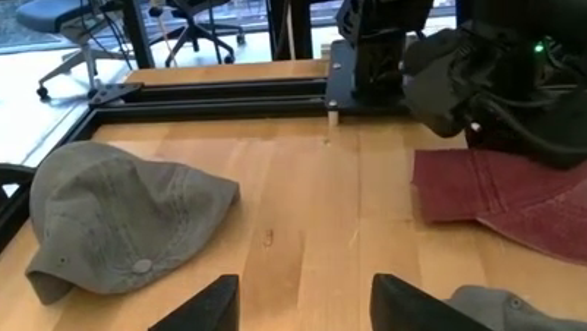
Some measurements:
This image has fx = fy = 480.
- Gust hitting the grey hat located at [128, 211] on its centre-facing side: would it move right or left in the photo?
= left
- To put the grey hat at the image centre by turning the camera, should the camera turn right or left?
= left
